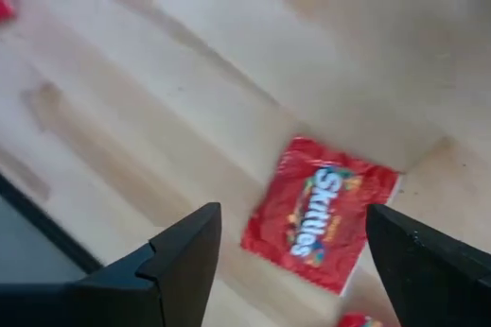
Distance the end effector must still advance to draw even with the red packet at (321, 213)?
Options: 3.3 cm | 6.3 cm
6.3 cm
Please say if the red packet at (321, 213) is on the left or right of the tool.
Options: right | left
right
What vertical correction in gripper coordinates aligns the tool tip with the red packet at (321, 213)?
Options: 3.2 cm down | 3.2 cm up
3.2 cm down
